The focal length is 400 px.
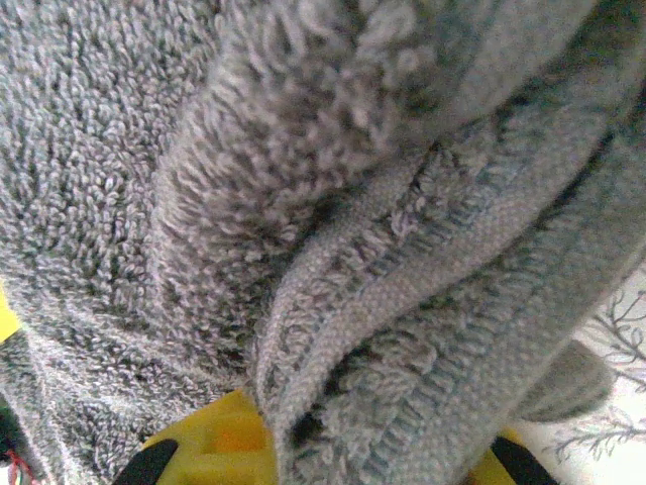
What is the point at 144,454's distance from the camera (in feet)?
0.197

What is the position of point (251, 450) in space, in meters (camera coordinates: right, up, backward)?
(-0.014, -0.038, -0.072)

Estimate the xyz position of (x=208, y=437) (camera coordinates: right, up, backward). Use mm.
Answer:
(-20, -33, -67)

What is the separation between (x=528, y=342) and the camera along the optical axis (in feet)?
0.199

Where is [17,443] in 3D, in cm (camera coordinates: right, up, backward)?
(-28.5, -18.5, -36.1)

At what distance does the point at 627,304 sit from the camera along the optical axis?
0.086 meters

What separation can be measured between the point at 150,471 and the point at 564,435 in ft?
0.325

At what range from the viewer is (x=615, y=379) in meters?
0.091

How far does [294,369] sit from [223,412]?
0.057ft

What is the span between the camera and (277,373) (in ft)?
0.225

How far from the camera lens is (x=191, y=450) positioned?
2.40 inches

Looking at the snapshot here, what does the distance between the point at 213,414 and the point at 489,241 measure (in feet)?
0.188

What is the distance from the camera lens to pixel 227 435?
71 mm

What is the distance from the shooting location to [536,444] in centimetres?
10.5

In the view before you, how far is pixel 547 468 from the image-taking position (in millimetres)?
106

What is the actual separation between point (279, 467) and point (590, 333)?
0.078 m
